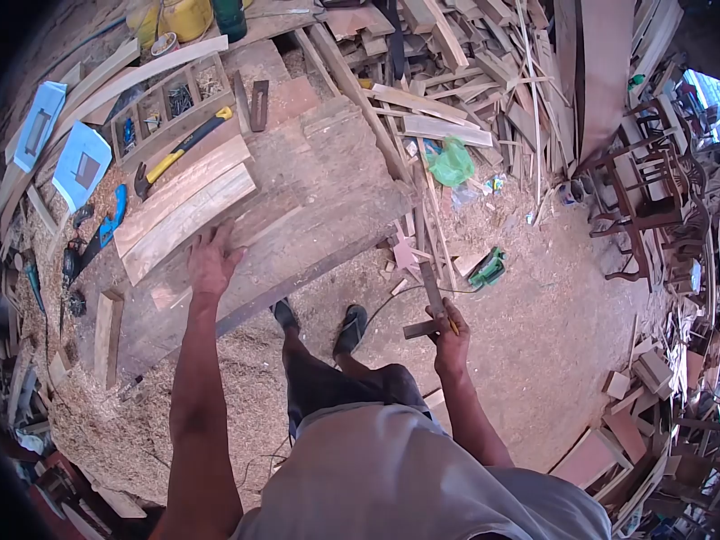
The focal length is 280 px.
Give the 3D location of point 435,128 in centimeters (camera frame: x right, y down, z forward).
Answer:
(32.0, -62.6, 106.6)

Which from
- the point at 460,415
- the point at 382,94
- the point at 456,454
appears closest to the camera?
the point at 456,454

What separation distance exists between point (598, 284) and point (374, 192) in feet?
7.037

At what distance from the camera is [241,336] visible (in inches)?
50.42

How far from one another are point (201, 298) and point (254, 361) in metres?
1.009

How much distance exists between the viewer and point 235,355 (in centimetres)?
127.2

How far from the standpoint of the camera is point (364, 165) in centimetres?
64.1

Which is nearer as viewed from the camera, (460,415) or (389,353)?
(460,415)

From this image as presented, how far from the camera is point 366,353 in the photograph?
1417mm

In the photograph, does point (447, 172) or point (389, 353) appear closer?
point (447, 172)

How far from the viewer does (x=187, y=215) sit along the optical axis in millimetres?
532

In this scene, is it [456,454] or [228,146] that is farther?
[228,146]

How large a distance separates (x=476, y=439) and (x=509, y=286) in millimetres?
1379

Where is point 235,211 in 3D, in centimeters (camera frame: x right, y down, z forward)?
(-29.7, -13.8, 59.9)

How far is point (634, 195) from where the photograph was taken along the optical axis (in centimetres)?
112.1

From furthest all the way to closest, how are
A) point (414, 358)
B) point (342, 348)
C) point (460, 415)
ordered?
point (414, 358), point (342, 348), point (460, 415)

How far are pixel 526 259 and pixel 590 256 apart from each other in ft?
2.486

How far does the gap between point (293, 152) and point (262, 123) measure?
13.5 centimetres

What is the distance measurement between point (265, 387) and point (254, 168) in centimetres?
113.7

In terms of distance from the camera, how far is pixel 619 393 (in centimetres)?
143.0

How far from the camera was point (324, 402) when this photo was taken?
23.51 inches

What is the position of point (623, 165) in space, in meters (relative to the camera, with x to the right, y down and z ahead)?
(1.819, -0.758, 1.150)

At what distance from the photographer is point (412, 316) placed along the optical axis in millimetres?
1443
